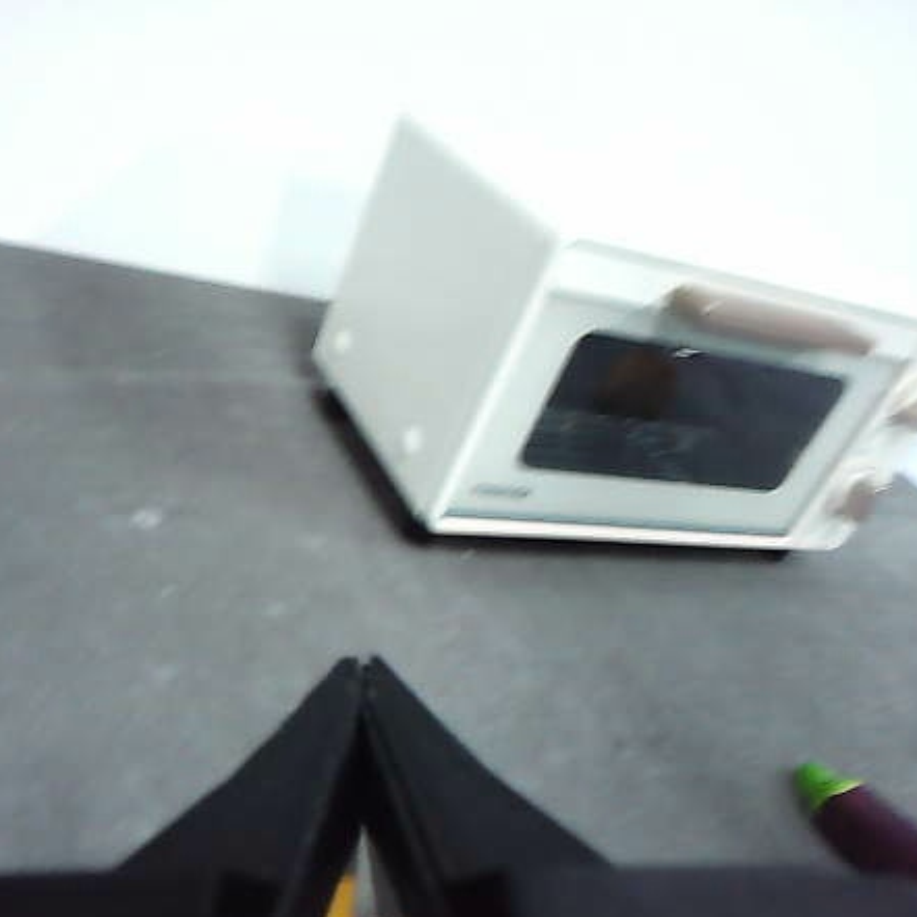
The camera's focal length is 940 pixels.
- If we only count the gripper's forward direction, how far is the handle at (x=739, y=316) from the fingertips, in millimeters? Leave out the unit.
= 368
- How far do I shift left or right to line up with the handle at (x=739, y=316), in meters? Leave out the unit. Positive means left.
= -0.188
